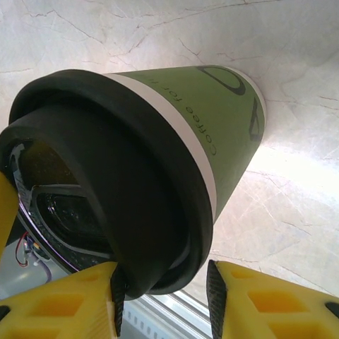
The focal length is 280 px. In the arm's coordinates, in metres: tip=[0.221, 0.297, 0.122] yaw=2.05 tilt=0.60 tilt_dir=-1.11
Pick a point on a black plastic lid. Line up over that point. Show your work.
Black plastic lid: pixel (116, 177)
Spot straight below the gripper: (169, 270)
Offset right in the image ≈ -0.009 m
Offset up in the image ≈ 0.039 m
Image right, in the arm's axes = (cos(yaw), sin(yaw)) = (cos(2.05), sin(2.05)) = (-0.461, 0.887)
Image up, in the arm's axes = (-sin(yaw), cos(yaw)) = (-0.887, -0.461)
Move = offset right × image right + offset up × image up = -0.009 × (-0.461, 0.887) + 0.039 × (-0.887, -0.461) = (-0.030, -0.026) m
New position = tip + move = (0.221, 0.297) + (-0.030, -0.026) = (0.191, 0.271) m
Distance to move = √((-0.030)² + (-0.026)²) = 0.040 m
Lined up already (within 0.02 m)? 0.040 ≥ 0.02, so no
